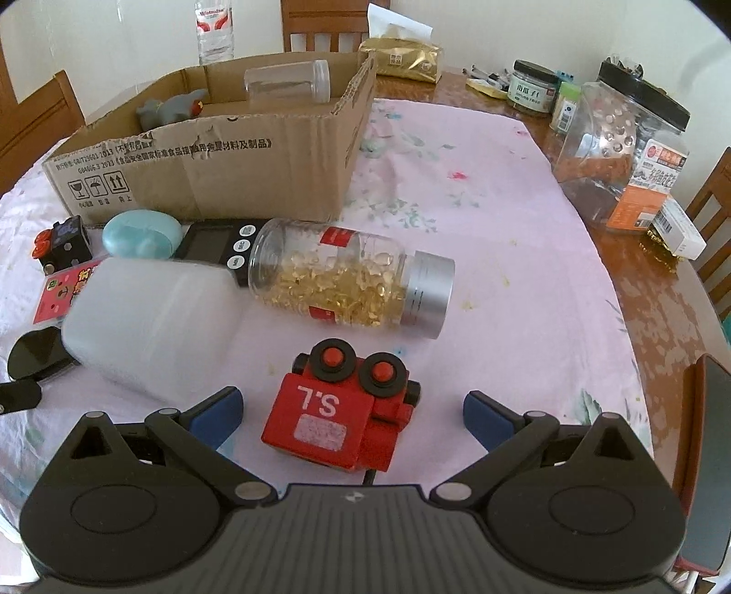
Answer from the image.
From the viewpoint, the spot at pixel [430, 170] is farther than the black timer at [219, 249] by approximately 2.7 inches.
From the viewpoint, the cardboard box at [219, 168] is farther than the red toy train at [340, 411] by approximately 2.4 inches.
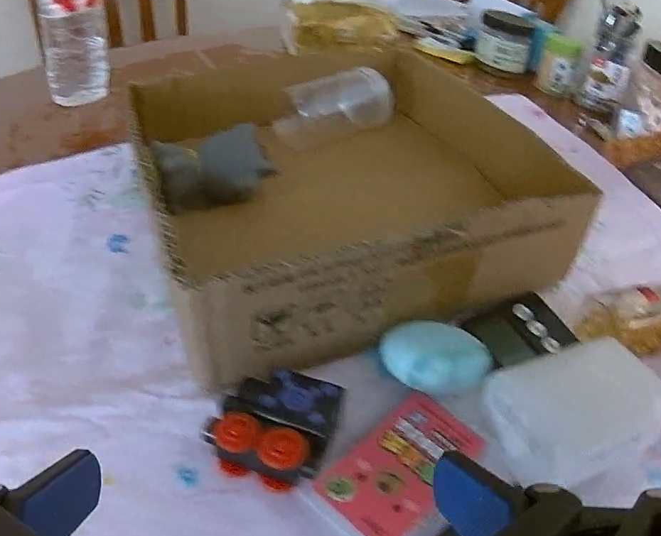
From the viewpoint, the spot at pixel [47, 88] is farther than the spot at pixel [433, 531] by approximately 12.7 inches.
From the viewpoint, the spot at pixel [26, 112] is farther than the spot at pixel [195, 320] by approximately 10.6 inches.
